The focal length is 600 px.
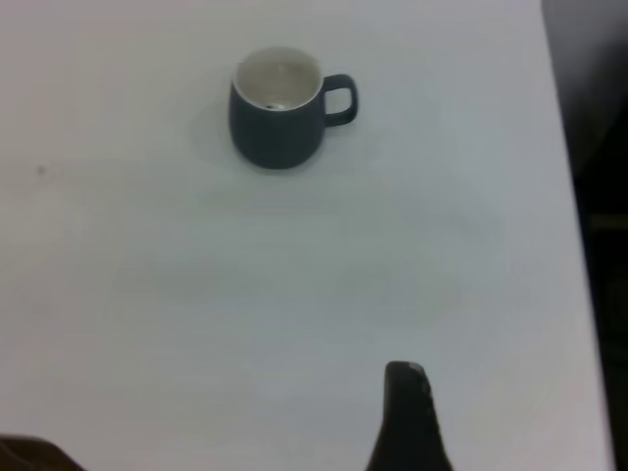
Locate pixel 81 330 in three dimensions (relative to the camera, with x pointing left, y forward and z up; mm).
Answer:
(191, 507, -76)

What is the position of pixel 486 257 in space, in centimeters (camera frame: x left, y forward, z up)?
(-16.6, 55.9, -1.6)

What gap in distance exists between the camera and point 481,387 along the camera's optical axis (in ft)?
1.659

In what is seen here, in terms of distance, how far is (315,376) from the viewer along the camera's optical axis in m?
0.501

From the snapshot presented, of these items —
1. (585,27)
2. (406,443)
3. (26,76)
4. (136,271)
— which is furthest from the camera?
(585,27)

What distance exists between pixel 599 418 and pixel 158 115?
494mm

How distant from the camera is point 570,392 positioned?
0.508 metres

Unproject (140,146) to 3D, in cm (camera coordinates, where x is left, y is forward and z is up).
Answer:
(16.6, 59.5, 9.3)

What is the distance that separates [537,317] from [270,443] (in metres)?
0.259

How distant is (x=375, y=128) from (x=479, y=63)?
0.152m

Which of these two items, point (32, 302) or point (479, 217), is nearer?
point (32, 302)

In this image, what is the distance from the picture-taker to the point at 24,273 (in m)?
0.528

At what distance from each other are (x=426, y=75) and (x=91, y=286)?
1.341 ft

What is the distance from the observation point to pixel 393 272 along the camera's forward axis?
54.8 centimetres

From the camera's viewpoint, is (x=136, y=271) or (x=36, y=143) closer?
(x=136, y=271)

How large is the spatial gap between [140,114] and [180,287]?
19.9 cm

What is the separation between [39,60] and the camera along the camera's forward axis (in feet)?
2.093

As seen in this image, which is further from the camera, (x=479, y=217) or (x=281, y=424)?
(x=479, y=217)

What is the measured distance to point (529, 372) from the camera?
0.514m

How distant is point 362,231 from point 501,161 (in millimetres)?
167

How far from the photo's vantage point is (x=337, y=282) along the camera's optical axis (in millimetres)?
540

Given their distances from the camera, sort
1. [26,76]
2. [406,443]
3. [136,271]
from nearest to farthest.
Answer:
1. [406,443]
2. [136,271]
3. [26,76]

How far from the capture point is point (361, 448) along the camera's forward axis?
0.478 meters
